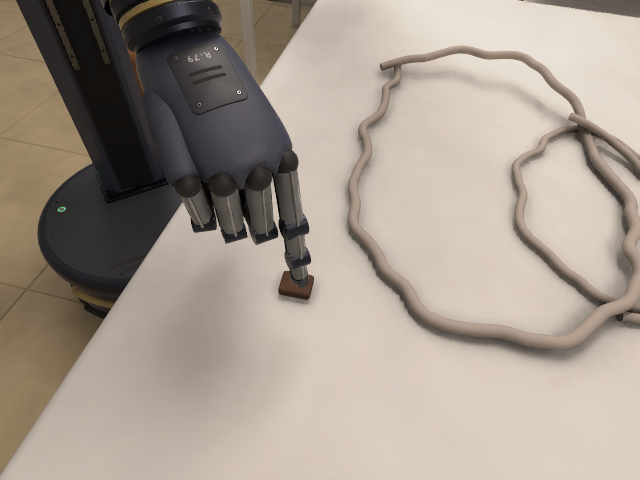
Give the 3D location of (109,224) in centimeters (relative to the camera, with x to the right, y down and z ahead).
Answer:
(-53.7, -4.0, 101.2)

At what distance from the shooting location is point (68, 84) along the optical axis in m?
0.830

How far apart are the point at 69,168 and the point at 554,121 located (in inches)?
63.39

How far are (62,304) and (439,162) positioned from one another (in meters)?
1.136

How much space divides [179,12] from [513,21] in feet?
2.835

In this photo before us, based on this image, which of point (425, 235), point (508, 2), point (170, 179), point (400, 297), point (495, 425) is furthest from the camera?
point (508, 2)

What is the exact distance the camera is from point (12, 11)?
7.857ft

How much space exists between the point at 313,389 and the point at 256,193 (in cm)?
16.8

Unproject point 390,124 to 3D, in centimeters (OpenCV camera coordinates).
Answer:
(10.0, -16.4, 56.2)

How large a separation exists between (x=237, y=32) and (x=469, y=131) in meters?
2.245

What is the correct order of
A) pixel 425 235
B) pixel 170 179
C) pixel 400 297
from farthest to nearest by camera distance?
pixel 425 235
pixel 400 297
pixel 170 179

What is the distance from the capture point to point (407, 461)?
28.5 centimetres

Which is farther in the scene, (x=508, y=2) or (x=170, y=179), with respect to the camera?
(x=508, y=2)

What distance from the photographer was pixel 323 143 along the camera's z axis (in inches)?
20.64

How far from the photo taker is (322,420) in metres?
0.299

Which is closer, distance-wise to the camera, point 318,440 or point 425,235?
point 318,440

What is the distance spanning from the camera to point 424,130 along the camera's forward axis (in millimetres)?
558

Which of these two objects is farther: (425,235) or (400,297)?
(425,235)

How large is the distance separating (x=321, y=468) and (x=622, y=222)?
43.3 centimetres

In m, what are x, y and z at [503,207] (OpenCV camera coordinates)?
(0.215, -0.038, 0.464)

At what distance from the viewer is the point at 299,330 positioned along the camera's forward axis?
346 mm

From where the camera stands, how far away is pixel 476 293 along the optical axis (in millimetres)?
383

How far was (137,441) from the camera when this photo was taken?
28.3 cm
